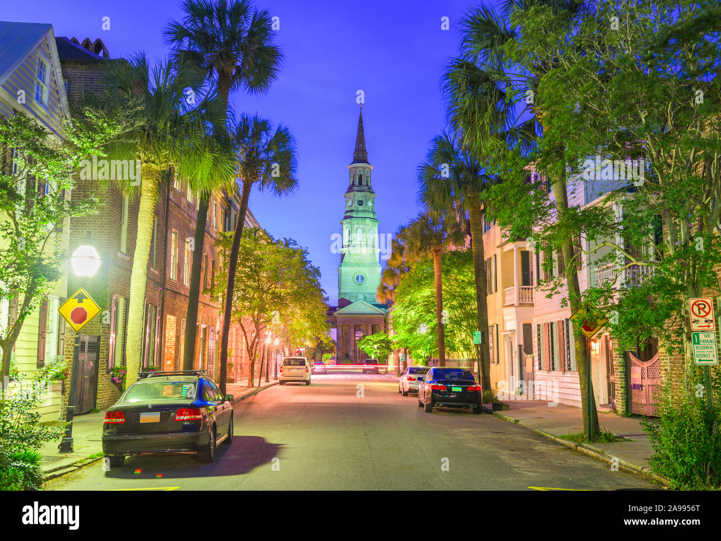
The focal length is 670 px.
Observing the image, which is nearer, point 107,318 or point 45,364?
point 45,364

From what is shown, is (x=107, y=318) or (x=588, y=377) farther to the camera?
(x=107, y=318)

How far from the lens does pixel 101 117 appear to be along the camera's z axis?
584 inches

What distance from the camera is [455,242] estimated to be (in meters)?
38.1

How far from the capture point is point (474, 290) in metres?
39.7

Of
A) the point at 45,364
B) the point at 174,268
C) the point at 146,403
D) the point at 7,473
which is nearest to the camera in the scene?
the point at 7,473

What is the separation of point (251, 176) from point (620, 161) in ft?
60.3

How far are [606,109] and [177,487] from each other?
9445mm

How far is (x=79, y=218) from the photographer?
68.2 feet

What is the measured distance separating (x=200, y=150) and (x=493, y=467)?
36.2 feet

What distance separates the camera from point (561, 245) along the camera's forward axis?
42.7 feet

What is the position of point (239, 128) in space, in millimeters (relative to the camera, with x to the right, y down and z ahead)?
(-4894, -5753, 27192)

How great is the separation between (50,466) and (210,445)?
97.8 inches

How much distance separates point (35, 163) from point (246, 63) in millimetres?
11512

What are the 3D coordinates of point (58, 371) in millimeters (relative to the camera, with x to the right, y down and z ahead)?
(-5028, 1684, 11160)

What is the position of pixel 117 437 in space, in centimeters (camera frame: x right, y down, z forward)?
(-381, 262, 1051)

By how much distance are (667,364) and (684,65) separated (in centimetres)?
876

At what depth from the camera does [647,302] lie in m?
11.1

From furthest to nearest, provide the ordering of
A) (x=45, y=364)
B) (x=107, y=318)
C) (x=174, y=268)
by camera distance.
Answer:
(x=174, y=268)
(x=107, y=318)
(x=45, y=364)

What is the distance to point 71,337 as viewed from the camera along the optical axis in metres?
19.1

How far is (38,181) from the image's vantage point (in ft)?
53.6

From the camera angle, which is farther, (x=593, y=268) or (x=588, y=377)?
(x=593, y=268)

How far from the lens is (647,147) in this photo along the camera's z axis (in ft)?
38.5
